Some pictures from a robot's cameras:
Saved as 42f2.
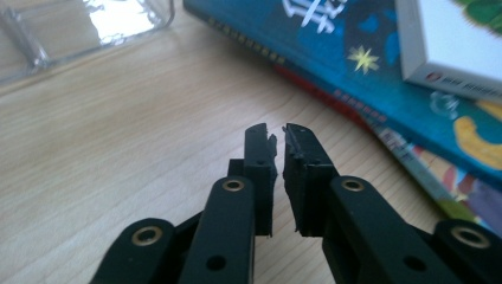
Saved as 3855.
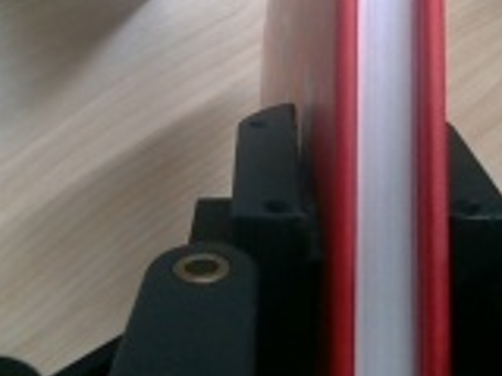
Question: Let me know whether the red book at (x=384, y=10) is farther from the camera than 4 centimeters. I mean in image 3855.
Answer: yes

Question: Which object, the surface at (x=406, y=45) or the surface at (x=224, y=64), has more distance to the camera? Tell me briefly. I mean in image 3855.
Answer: Looks like the surface at (x=224, y=64).

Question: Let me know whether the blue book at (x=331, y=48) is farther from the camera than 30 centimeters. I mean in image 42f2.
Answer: no

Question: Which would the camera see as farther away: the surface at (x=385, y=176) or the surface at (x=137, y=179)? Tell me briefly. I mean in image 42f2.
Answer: Looks like the surface at (x=385, y=176).

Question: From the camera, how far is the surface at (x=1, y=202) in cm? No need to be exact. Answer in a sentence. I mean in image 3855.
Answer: That's 32 centimeters.

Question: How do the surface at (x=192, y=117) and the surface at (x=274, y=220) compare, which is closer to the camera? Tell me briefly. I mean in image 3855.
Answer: The surface at (x=274, y=220), it seems.

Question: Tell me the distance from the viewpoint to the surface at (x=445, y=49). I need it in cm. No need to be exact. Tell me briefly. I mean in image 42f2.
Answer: Roughly 13 centimeters.

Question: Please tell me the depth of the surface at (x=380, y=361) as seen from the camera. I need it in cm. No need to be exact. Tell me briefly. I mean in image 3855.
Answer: Around 7 centimeters.

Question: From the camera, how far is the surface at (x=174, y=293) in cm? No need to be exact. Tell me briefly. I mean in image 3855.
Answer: About 7 centimeters.

